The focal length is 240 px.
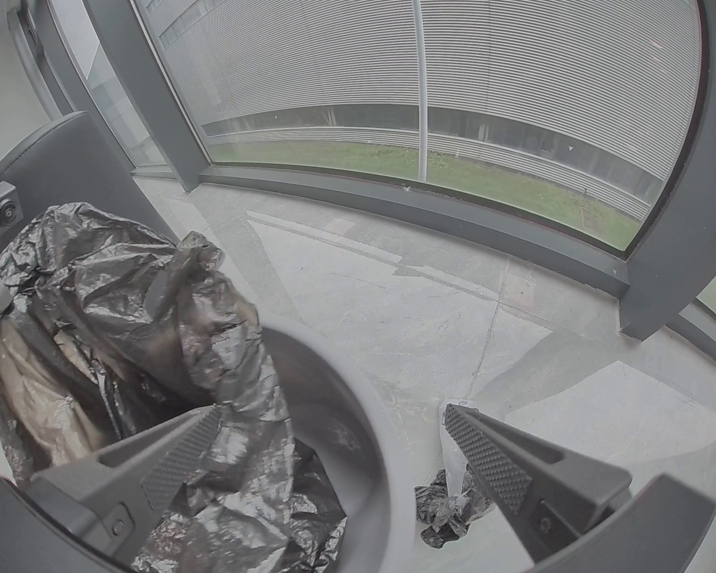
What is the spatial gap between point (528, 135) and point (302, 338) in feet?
1.614

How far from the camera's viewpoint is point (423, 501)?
0.215 metres

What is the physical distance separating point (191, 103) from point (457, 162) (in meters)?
0.917

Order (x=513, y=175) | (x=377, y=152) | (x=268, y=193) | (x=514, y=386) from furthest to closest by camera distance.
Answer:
(x=268, y=193) > (x=377, y=152) > (x=513, y=175) > (x=514, y=386)

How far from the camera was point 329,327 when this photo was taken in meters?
0.411

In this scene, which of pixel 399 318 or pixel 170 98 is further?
pixel 170 98

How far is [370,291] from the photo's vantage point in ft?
1.461

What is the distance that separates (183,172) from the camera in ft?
2.559

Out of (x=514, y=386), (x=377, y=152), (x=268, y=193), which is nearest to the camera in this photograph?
(x=514, y=386)

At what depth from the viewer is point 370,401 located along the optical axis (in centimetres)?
11.5

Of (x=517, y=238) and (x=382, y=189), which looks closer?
(x=517, y=238)

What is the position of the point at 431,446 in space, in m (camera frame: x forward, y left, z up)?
(0.287, -0.105, -0.213)

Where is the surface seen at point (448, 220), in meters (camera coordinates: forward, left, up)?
(0.486, -0.189, 0.135)

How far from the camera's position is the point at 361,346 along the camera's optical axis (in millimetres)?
385

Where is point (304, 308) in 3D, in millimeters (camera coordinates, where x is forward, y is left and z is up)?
(438, 99, -42)

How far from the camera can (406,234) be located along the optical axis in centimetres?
52.1

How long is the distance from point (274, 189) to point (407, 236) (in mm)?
451

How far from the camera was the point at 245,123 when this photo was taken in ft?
2.028

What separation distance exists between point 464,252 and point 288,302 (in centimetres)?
36.5

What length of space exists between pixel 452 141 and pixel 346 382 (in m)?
0.494

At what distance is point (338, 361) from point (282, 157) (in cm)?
74.0

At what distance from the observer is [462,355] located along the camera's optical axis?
35.6 cm
